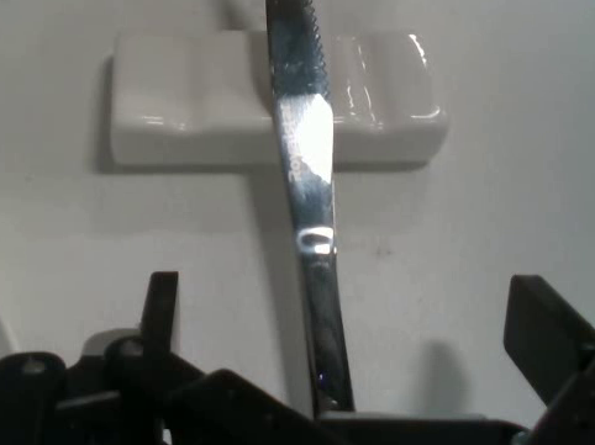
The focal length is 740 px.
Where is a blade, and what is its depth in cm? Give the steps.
Position in the image: (299, 79)
Edge pixels: (281, 160), (331, 156)
Apparent size = √((331 − 281)² + (160 − 156)²) = 50 px
Real size ≈ 1.4 cm
Distance from the camera = focal length × real size / apparent size = 740 × 1.4 / 50 = 20.7 cm
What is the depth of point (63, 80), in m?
0.243
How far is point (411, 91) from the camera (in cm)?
22.6
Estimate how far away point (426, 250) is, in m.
0.224
